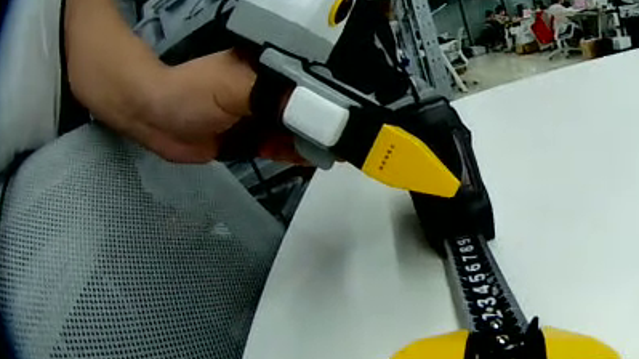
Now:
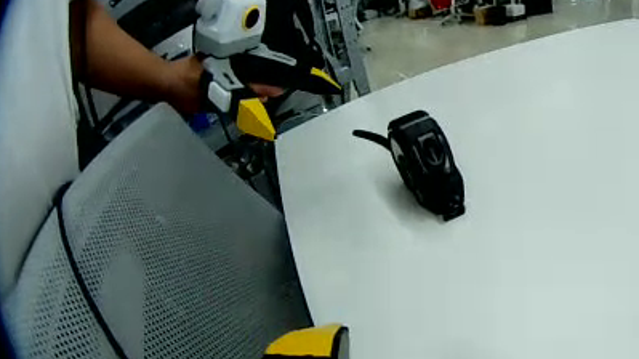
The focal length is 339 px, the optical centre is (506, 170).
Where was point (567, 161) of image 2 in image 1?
out of view
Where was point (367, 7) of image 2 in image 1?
[474, 43]
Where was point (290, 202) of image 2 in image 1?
[298, 216]
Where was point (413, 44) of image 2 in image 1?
[520, 79]
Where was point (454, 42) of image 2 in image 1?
hidden
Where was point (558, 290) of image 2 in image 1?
out of view
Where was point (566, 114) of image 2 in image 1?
out of view
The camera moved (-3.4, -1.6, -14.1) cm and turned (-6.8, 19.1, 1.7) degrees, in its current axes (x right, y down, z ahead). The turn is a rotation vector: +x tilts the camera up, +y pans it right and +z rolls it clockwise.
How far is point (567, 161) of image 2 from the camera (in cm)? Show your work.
In image 1: out of view, so can't triangulate
Depth by eye ~ 38.2 cm
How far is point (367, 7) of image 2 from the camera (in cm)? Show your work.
In image 1: (474, 43)
Lens distortion: too large to triangulate
Depth by eye ~ 544.7 cm
